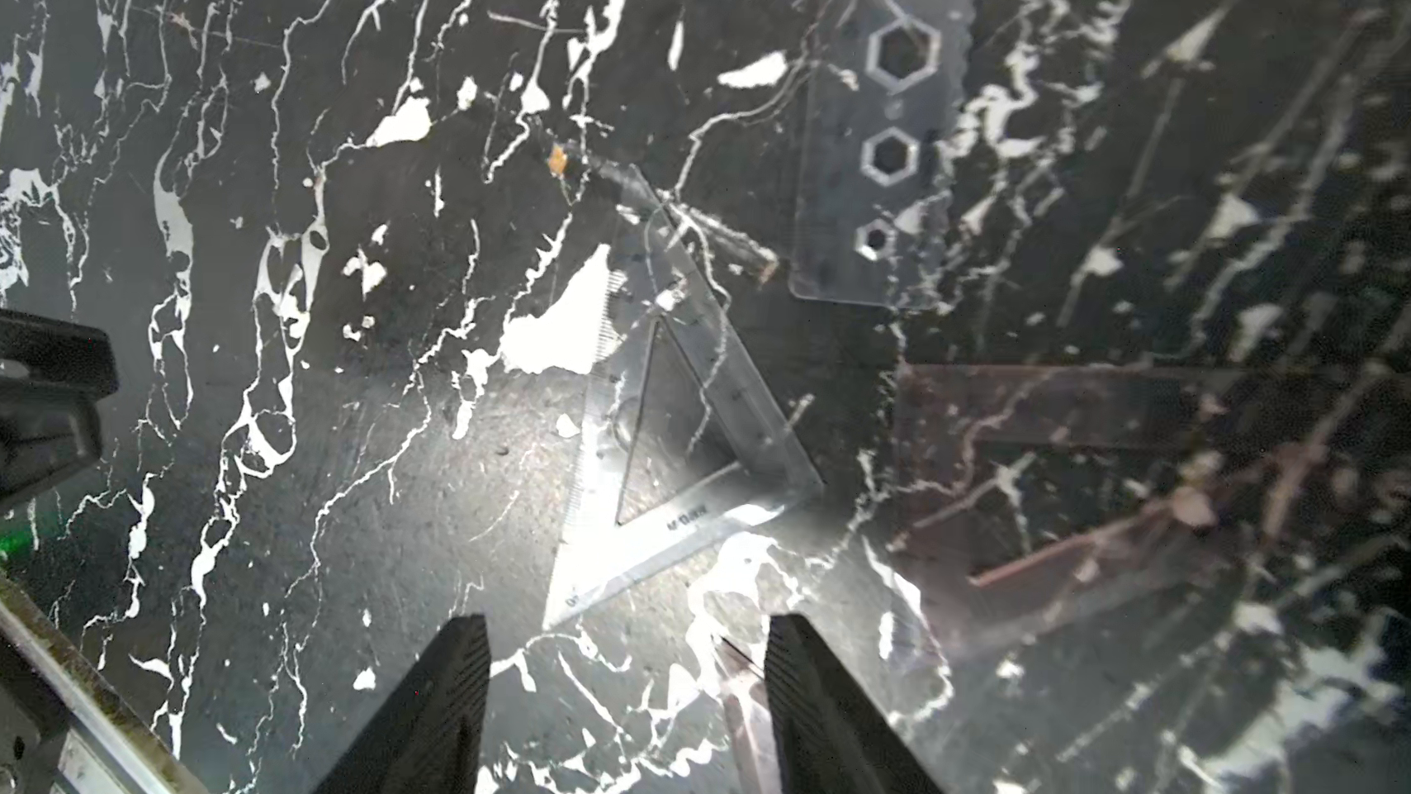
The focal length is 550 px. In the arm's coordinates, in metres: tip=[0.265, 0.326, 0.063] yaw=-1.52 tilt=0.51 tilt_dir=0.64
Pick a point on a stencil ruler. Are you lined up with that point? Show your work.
Stencil ruler: pixel (692, 469)
Spot straight below the gripper: (691, 526)
Offset right in the image: about 0.000 m
Offset up in the image: about 0.014 m
Image right, in the arm's axes = (cos(yaw), sin(yaw)) = (cos(-1.52), sin(-1.52)) = (0.051, -0.999)
Image up, in the arm's axes = (-sin(yaw), cos(yaw)) = (0.999, 0.051)
Move = offset right * image right + offset up * image up = 0.000 * (0.051, -0.999) + 0.014 * (0.999, 0.051) = (0.014, 0.001) m
New position = tip + move = (0.265, 0.326) + (0.014, 0.001) = (0.279, 0.327) m
Distance to move = sqrt(0.014^2 + 0.001^2) = 0.014 m
Lined up (within 0.02 m)? 0.014 < 0.02, so yes
